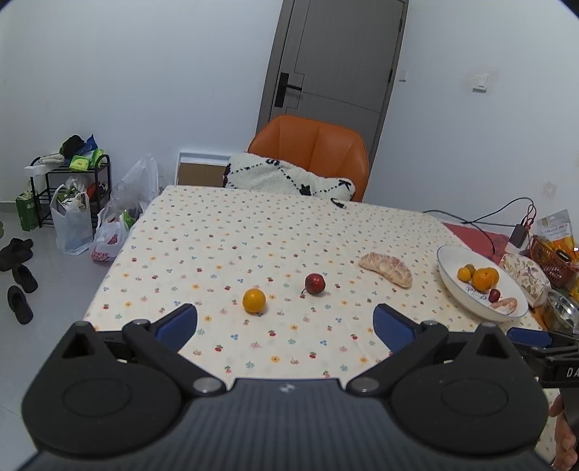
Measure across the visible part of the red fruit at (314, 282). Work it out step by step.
Actual size ~ 2.7 cm
Endpoints: (312, 295), (317, 274)
Size in the image = sqrt((317 - 312)**2 + (295 - 274)**2) = 22 px
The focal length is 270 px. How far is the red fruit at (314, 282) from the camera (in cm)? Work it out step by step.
Distance from the camera = focal length * actual size / size in the image = 270 * 2.7 / 22 = 33.1 cm
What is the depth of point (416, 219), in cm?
66.3
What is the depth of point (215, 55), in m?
1.35
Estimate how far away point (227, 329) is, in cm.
25.4
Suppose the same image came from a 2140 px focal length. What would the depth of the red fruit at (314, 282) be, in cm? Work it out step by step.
Distance from the camera = focal length * actual size / size in the image = 2140 * 2.7 / 22 = 262.6 cm
